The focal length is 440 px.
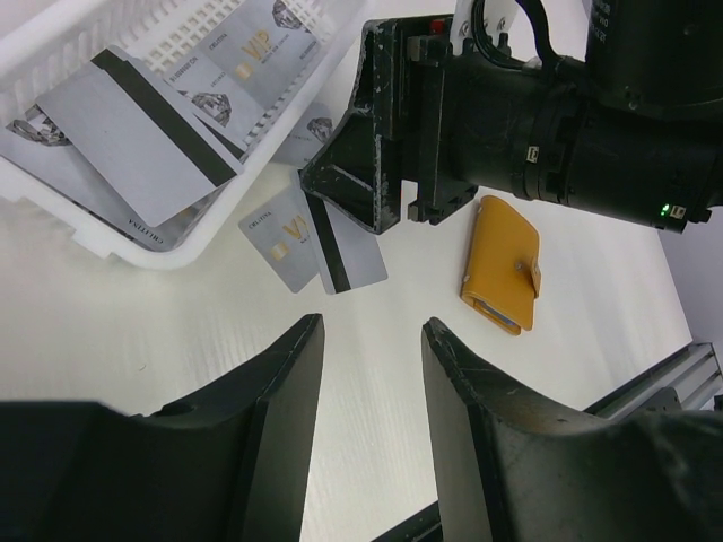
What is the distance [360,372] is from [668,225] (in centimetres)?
18.3

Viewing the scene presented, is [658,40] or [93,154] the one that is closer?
[658,40]

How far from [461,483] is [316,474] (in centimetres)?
18.4

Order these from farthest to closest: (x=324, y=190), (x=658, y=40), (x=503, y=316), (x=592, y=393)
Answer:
(x=592, y=393) → (x=503, y=316) → (x=324, y=190) → (x=658, y=40)

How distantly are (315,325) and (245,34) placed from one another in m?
0.233

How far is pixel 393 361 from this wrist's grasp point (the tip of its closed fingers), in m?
0.155

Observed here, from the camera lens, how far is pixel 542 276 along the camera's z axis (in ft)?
1.437

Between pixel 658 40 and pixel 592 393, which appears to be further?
pixel 592 393

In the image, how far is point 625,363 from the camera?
1.645ft

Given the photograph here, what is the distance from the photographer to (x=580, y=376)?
43.6 centimetres

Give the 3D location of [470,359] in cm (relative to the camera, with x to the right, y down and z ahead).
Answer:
(2.4, 2.1, 10.3)

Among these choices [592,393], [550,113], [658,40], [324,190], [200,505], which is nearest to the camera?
[200,505]

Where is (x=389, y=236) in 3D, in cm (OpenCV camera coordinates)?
(1.6, -2.6, 32.4)

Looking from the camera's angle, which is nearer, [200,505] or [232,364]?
[200,505]

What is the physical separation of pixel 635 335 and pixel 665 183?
0.448 metres

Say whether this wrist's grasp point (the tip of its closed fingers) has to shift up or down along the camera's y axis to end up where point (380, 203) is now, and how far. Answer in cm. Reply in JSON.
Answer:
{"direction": "up", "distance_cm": 5.4}

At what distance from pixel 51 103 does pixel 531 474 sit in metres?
0.246

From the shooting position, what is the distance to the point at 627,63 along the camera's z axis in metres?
0.135

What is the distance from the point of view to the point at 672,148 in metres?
0.156

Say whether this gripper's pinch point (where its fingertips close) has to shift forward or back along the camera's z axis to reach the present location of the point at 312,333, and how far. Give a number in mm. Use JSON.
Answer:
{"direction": "back", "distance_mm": 23}

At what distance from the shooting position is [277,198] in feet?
0.898

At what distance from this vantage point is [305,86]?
25.8 cm

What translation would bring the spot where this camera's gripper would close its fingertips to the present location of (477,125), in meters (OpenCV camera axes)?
(0.048, -0.085, 0.048)

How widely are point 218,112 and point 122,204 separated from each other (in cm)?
8.5

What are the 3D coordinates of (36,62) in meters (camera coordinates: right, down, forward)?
(-0.139, -0.088, 0.184)

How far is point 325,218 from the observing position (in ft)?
0.958

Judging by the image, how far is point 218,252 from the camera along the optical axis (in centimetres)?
24.2
